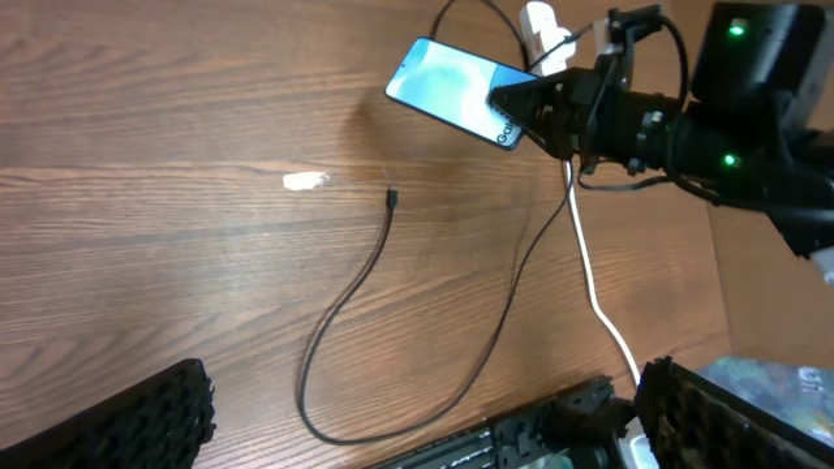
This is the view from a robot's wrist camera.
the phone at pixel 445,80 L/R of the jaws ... right
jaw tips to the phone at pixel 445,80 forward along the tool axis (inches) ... 15.0
